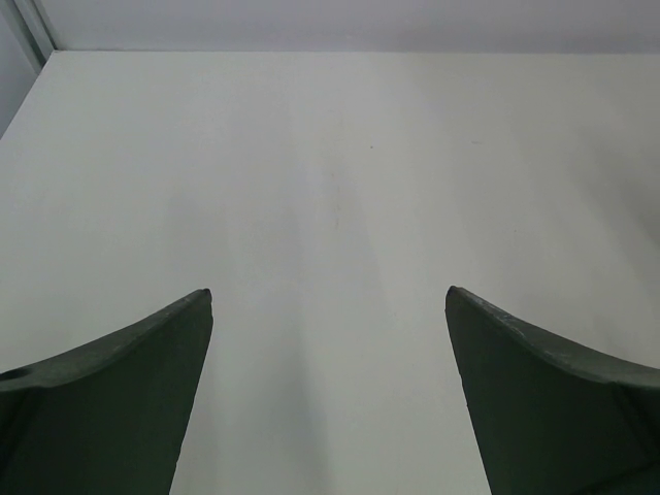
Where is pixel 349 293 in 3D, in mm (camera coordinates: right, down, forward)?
(11, 30, 286)

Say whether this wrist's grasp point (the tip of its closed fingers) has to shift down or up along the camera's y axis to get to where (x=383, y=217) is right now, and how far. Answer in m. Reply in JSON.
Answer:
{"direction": "up", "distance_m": 0.045}

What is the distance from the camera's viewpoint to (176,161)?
1.170ft

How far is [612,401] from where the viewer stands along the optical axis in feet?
0.204

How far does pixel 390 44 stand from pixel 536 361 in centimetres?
51.0

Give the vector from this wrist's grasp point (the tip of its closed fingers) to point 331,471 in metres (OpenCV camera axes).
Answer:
(0.001, 0.103, 0.068)

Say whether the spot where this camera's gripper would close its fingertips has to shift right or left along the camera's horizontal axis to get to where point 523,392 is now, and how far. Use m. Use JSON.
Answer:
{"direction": "right", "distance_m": 0.045}

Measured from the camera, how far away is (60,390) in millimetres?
68

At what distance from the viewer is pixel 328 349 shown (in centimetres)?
26.0

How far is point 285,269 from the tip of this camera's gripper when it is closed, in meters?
0.149

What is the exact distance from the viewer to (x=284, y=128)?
15.45 inches

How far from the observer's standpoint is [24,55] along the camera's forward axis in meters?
0.437

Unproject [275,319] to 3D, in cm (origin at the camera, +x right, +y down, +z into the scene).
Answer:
(-3.9, 4.6, 27.1)

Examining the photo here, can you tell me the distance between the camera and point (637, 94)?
47.1 centimetres

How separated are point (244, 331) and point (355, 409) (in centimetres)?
8.6

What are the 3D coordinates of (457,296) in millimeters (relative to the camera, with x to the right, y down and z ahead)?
(43, 16, 139)

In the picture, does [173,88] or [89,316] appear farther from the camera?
[173,88]

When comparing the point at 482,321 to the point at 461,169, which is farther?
the point at 461,169

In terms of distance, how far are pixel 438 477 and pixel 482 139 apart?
0.311m

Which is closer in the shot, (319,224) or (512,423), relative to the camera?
(512,423)

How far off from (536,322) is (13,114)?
0.523 metres

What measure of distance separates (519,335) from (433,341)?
17.6 centimetres

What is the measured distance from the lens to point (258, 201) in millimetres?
333

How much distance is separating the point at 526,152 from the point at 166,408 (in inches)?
15.55

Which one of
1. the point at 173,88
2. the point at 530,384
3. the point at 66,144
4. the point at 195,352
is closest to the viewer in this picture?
the point at 530,384

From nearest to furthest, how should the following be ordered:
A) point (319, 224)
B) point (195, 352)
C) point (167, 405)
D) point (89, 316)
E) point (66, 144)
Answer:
point (167, 405), point (195, 352), point (89, 316), point (319, 224), point (66, 144)

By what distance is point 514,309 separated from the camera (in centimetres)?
28.5
